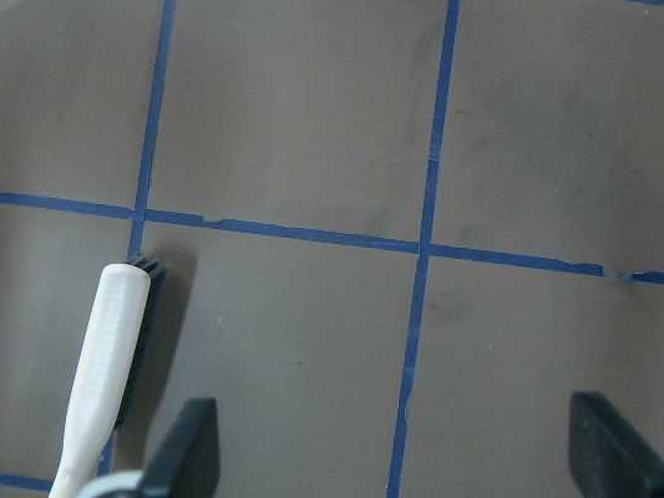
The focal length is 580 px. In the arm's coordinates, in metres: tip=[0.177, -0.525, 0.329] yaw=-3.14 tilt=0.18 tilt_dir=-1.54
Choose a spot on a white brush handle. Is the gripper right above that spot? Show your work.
White brush handle: at (116, 314)
Going straight down, the gripper lands at: (366, 302)
Gap right in the image ≈ -0.190 m
Gap up in the image ≈ -0.002 m
Image right, in the arm's axes = (cos(yaw), sin(yaw)) = (cos(-3.14), sin(-3.14)) = (-1.000, -0.002)
Image up, in the arm's axes = (-sin(yaw), cos(yaw)) = (0.002, -1.000)
Move = gap right × image right + gap up × image up = -0.190 × (-1.000, -0.002) + (-0.002) × (0.002, -1.000) = (0.190, 0.002) m
Target = tip + move = (0.177, -0.525) + (0.190, 0.002) = (0.367, -0.523) m
Distance to move = √(0.190² + 0.002²) = 0.190 m
Lined up (within 0.02 m)? 0.190 ≥ 0.02, so no
